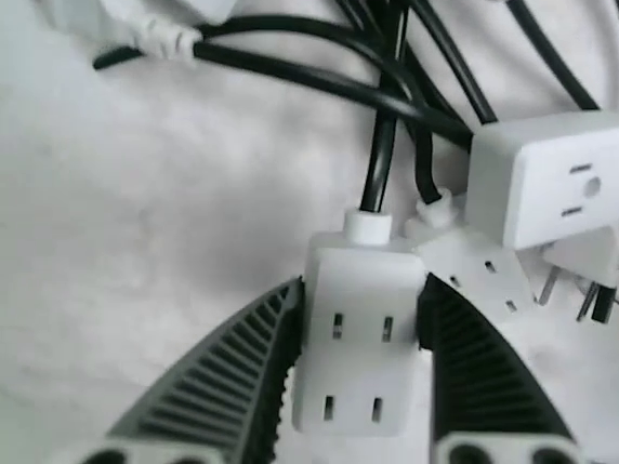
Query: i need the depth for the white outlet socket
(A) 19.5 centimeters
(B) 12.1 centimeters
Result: (B) 12.1 centimeters
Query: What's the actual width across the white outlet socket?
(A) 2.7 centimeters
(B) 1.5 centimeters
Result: (A) 2.7 centimeters
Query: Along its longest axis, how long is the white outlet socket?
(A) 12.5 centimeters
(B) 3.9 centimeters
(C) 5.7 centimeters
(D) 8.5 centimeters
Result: (C) 5.7 centimeters
